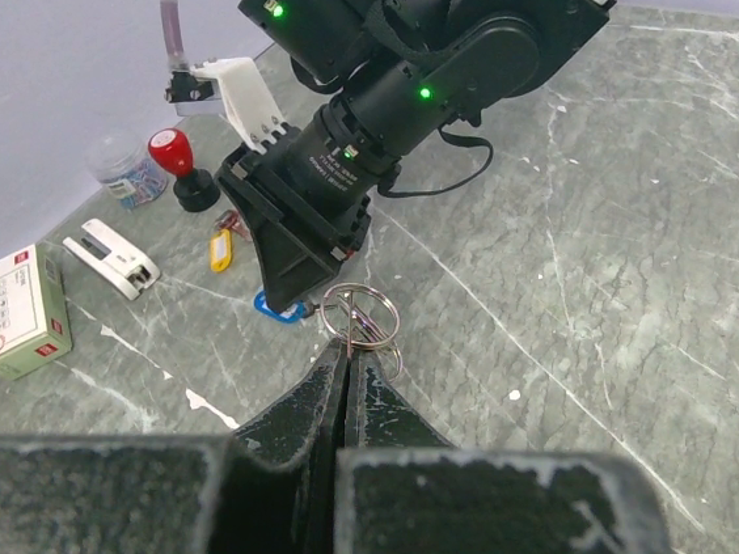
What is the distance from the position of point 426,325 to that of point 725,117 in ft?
1.064

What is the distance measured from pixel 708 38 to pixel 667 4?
0.263ft

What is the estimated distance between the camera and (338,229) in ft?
1.082

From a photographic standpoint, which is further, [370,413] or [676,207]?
[676,207]

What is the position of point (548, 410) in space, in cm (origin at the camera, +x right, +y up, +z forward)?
(11.3, -8.4, 31.9)

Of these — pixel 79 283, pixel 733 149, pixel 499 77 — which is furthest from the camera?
pixel 79 283

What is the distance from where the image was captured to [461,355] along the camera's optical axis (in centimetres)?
35.5

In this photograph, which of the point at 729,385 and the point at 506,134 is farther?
the point at 506,134

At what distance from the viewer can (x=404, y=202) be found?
45.6 cm

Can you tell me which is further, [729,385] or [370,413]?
[729,385]

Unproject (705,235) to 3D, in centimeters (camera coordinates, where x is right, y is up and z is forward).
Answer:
(24.8, 3.1, 37.3)

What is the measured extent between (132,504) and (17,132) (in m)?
0.596

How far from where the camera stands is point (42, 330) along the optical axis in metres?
0.403

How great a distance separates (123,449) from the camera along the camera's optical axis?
1.40 inches

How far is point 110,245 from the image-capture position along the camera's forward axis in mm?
458

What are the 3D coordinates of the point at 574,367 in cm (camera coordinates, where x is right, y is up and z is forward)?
(13.5, -5.9, 33.3)

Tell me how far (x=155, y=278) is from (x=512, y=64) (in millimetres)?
351

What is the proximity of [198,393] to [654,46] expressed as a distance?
544 millimetres

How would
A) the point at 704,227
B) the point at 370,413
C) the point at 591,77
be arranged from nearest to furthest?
1. the point at 370,413
2. the point at 704,227
3. the point at 591,77

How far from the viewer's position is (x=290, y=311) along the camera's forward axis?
405 mm

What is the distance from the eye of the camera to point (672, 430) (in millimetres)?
297

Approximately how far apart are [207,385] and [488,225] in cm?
25.4

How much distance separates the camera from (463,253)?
0.408 metres
